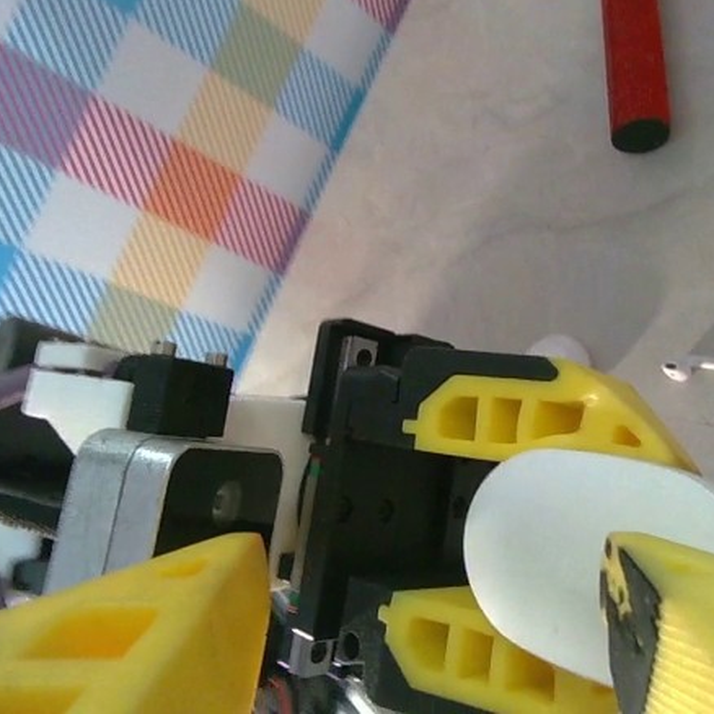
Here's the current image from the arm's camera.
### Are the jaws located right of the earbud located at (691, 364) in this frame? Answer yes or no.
No.

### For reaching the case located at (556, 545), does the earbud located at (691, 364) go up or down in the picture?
Down.

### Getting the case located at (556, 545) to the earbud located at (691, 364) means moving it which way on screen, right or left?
Right.

